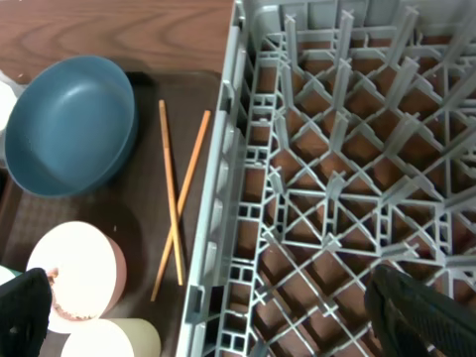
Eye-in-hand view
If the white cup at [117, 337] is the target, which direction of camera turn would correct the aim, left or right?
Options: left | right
left
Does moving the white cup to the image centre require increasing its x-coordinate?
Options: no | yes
yes
